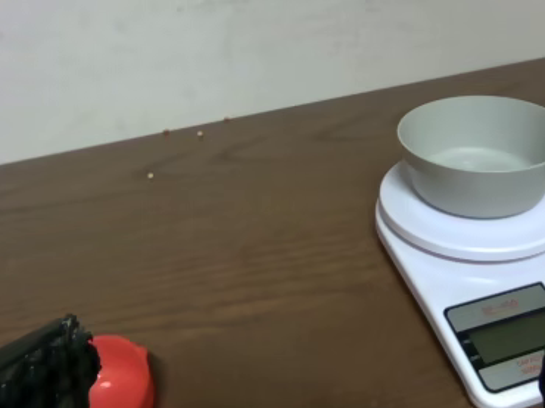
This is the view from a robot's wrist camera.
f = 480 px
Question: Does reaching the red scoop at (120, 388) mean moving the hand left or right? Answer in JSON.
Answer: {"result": "left"}

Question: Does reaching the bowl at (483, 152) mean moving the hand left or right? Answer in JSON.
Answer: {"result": "right"}

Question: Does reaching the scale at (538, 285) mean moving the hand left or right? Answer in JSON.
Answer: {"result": "right"}

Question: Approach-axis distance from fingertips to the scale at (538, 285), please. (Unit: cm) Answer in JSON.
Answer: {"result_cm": 16.7}

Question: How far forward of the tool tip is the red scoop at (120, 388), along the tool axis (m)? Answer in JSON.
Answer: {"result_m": 0.109}

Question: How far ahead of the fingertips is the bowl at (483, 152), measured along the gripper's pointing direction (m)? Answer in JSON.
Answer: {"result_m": 0.292}

